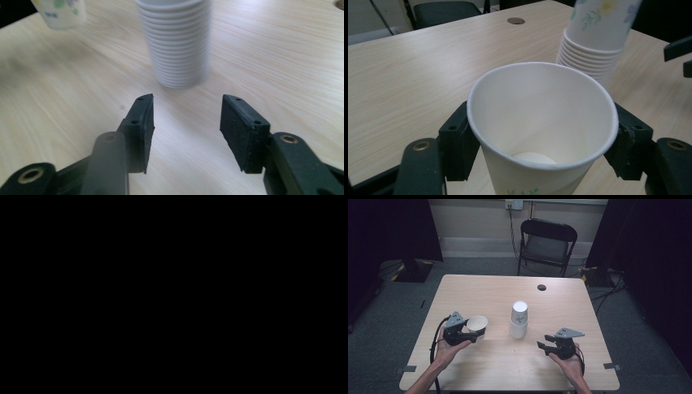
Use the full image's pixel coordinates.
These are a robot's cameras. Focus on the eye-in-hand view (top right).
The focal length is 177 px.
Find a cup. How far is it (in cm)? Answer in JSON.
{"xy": [543, 109], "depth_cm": 10.9}
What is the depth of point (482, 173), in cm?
18.6
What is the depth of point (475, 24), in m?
0.44
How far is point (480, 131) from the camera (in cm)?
8.6
